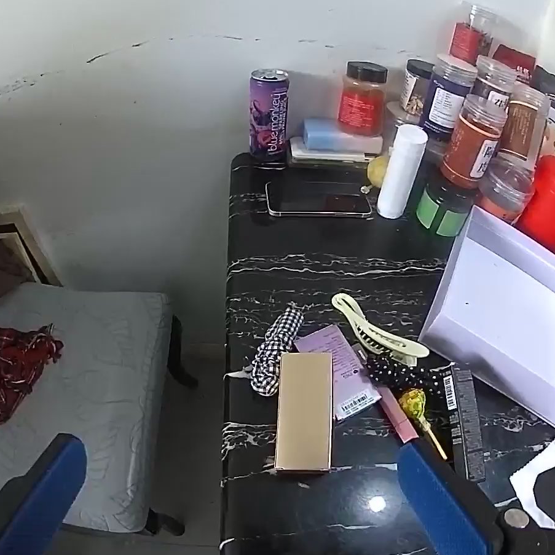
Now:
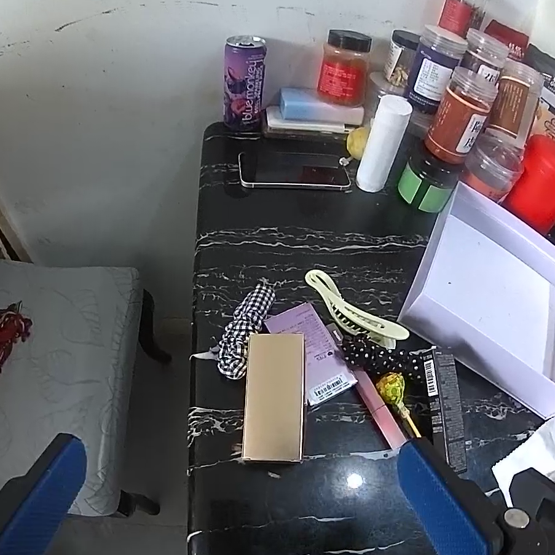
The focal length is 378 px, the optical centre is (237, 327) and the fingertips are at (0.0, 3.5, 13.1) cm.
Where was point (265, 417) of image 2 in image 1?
[296, 431]
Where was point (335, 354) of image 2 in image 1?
[360, 372]
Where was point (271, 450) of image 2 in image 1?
[302, 461]
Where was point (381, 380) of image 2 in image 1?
[403, 395]
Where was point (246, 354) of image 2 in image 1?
[278, 372]
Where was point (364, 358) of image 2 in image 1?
[387, 375]
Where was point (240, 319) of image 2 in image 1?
[272, 340]
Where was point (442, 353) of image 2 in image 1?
[460, 369]
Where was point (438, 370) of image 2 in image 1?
[457, 385]
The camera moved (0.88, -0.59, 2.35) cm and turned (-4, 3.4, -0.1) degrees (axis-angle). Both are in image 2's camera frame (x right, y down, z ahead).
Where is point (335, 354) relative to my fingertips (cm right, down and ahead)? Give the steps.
Same point in image 1: (360, 372)
Lens distortion: small
Without the rotation = (360, 372) rotated by (4, -3.4, 0.1) degrees = (335, 345)
Parallax in y = 345 - 354 = -9 px, too small to triangulate
Depth ≈ 32.9 cm
Right of the camera ≈ 8.8 cm
Down from the camera ≈ 2.5 cm
From the fingertips = (right, down, depth) - fingertips = (8.8, 2.5, 32.9) - (0.0, 3.5, 13.1) = (8.8, -1.0, 19.8) cm
Is that point where the fingertips would close? no
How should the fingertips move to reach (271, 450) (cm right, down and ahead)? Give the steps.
Same point in image 1: (302, 461)
Lens distortion: too large to triangulate
Depth ≈ 26.5 cm
Right of the camera ≈ 2.5 cm
Down from the camera ≈ 9.0 cm
From the fingertips = (right, down, depth) - fingertips = (2.5, 9.0, 26.5) - (0.0, 3.5, 13.1) = (2.5, 5.5, 13.4) cm
Is that point where the fingertips would close? no
